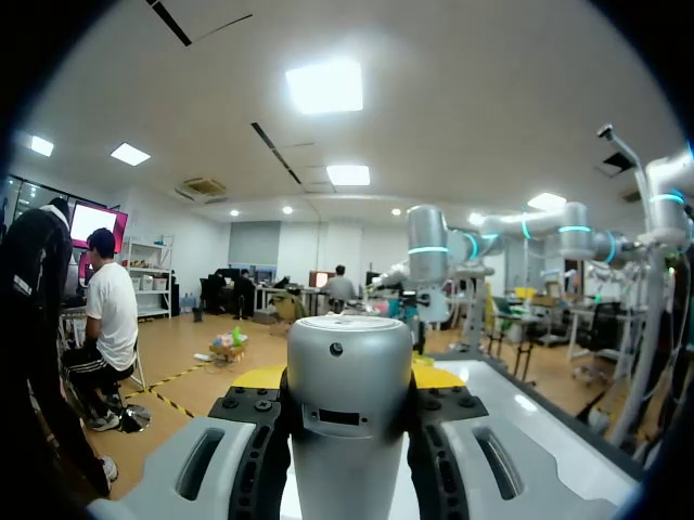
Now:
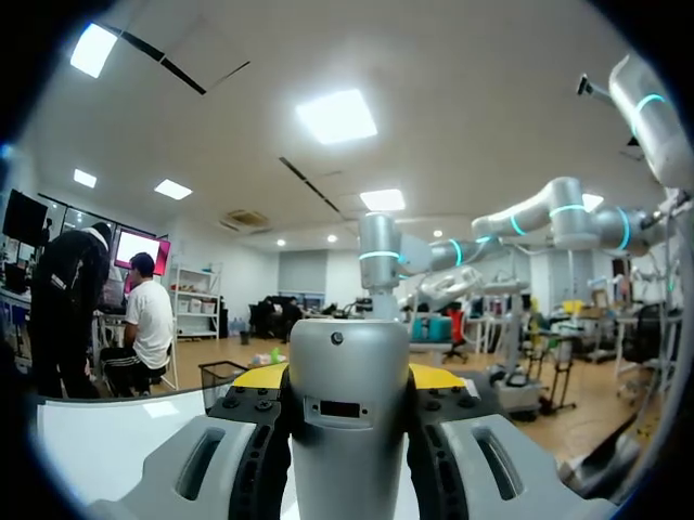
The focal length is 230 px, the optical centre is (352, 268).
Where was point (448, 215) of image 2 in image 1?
[411, 196]
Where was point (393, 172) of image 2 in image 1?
[366, 150]
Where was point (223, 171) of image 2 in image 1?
[188, 134]
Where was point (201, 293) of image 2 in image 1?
[152, 268]
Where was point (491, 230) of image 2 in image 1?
[499, 229]
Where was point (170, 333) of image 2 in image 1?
[136, 324]
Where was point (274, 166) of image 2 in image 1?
[245, 132]
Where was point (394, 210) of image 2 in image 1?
[358, 186]
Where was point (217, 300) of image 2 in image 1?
[168, 275]
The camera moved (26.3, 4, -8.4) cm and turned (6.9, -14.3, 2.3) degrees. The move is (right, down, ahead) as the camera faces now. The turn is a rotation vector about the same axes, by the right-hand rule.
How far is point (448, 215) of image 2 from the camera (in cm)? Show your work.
In image 1: (411, 196)
Lens distortion: too large to triangulate
Depth ≈ 375.9 cm
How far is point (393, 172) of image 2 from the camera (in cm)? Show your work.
In image 1: (366, 150)
Lens distortion: too large to triangulate
Depth ≈ 272.5 cm
